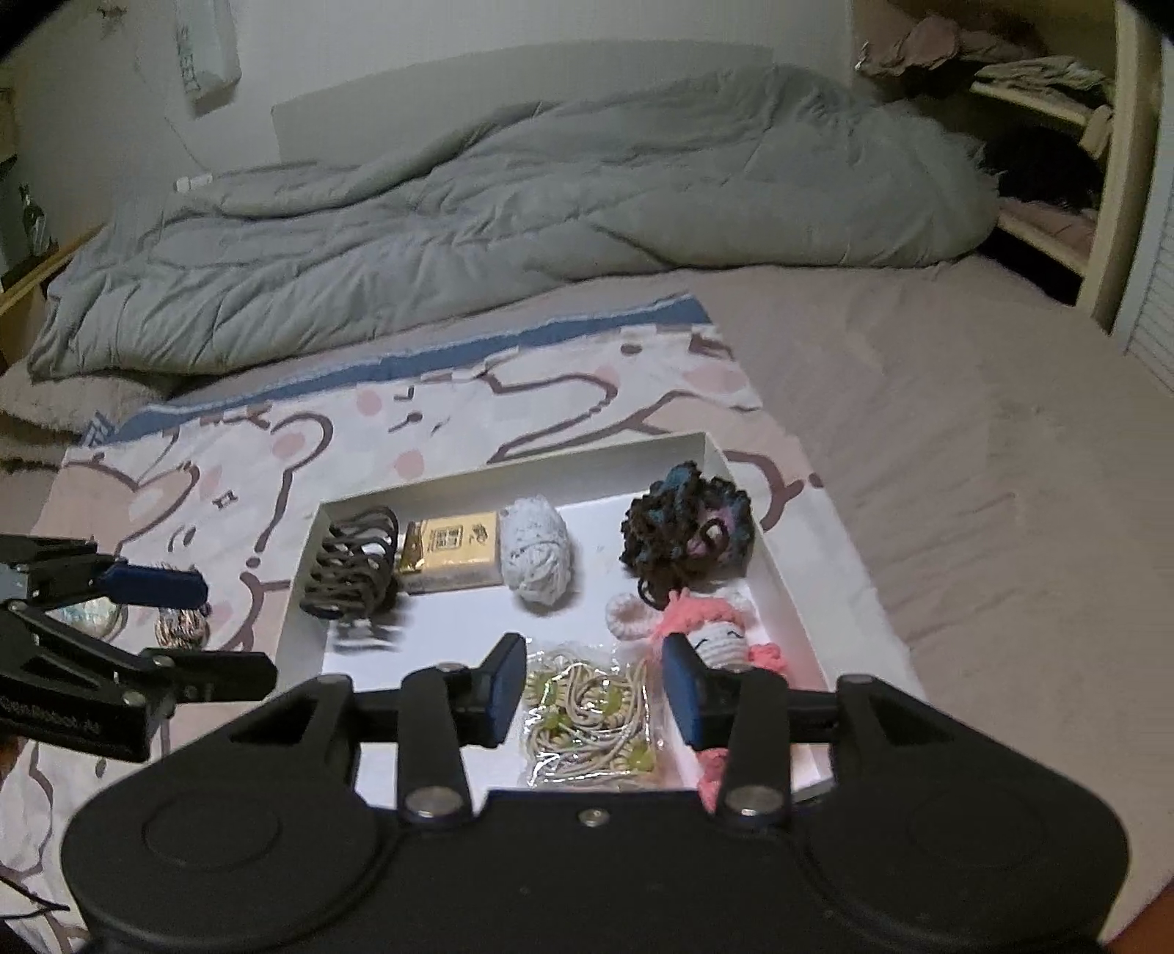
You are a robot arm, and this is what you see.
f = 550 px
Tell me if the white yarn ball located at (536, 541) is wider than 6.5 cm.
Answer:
No
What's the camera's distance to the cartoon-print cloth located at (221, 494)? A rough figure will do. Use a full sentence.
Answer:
Seen from the camera, the cartoon-print cloth located at (221, 494) lies at a depth of 49 cm.
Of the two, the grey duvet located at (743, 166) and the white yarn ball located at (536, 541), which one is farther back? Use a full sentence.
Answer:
Of the grey duvet located at (743, 166) and the white yarn ball located at (536, 541), the more remote from the camera is the grey duvet.
